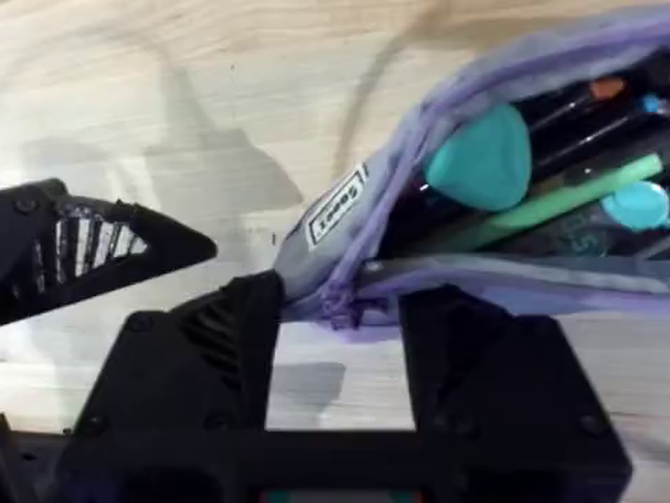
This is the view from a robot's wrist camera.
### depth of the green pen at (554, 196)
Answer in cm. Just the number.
19.1

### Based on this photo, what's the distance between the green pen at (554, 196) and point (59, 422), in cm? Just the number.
37.1

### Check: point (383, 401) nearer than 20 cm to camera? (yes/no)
No

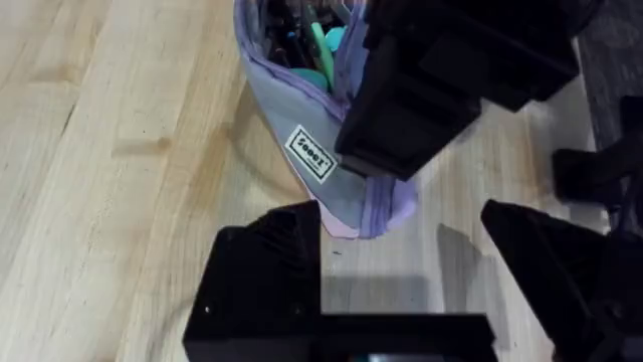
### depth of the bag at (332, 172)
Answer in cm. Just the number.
23.8

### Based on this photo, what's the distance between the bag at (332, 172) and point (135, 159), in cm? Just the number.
16.8

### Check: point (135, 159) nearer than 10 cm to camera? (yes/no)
No

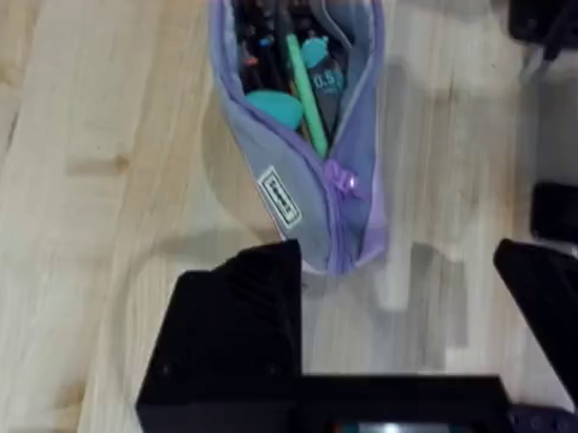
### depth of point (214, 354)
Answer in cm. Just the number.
10.1

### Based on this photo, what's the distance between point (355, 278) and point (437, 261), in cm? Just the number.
6.6

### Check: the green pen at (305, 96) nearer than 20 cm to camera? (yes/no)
No

